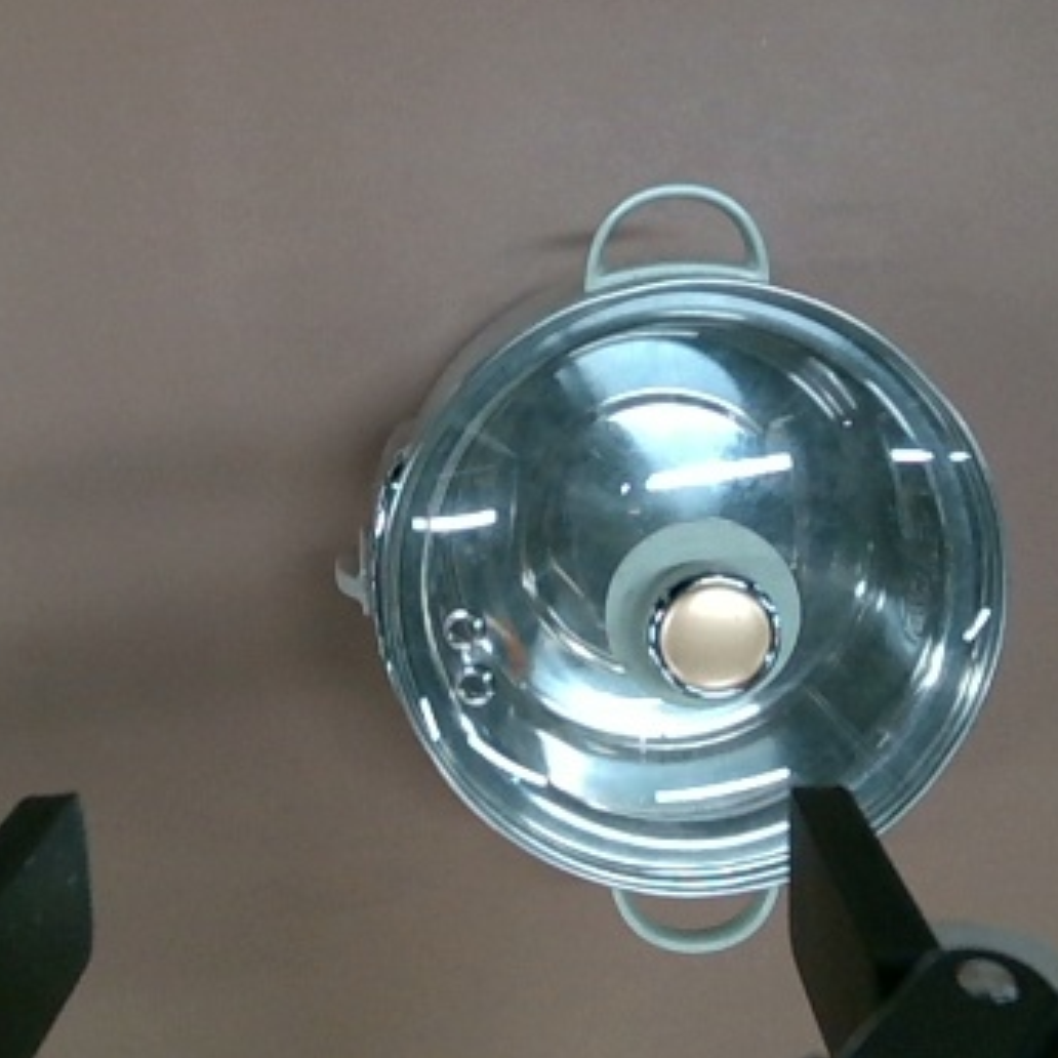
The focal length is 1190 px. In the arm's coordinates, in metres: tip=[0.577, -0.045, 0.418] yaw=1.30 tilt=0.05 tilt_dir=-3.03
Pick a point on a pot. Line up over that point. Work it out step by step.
Pot: at (690, 613)
Spot straight below the gripper: (504, 453)
Error right in the image ≈ 0.067 m
Error up in the image ≈ -0.039 m
Image right, in the arm's axes = (cos(yaw), sin(yaw)) = (cos(1.30), sin(1.30)) = (0.267, 0.964)
Image up, in the arm's axes = (-sin(yaw), cos(yaw)) = (-0.964, 0.267)
Move = error right × image right + error up × image up = 0.067 × (0.267, 0.964) + (-0.039) × (-0.964, 0.267) = (0.055, 0.054) m
New position = tip + move = (0.577, -0.045) + (0.055, 0.054) = (0.632, 0.009) m
Length of the move = √(0.055² + 0.054²) = 0.077 m
Lined up before the move (within 0.02 m)? 0.077 ≥ 0.02, so no
